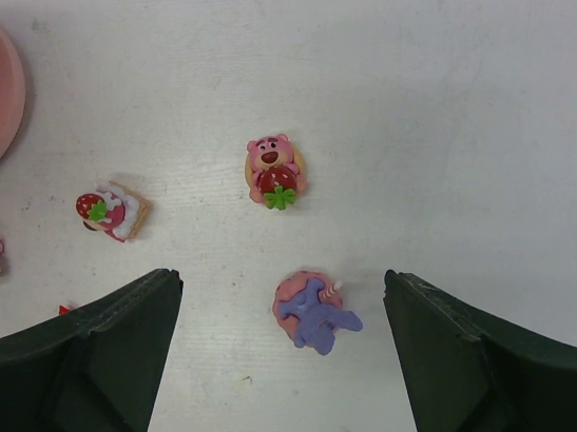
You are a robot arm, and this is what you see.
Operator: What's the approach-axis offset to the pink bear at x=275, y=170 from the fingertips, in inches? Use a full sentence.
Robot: The gripper's remaining advance to be level with the pink bear at x=275, y=170 is 5.9 in.
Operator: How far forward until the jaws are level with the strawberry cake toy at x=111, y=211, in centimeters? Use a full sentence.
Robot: Measured along the approach axis, the fingertips are short of the strawberry cake toy at x=111, y=211 by 12.8 cm.
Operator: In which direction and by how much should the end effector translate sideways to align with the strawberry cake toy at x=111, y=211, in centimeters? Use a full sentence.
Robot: Seen from the wrist camera, the strawberry cake toy at x=111, y=211 is offset from the fingertips by 13.5 cm left.
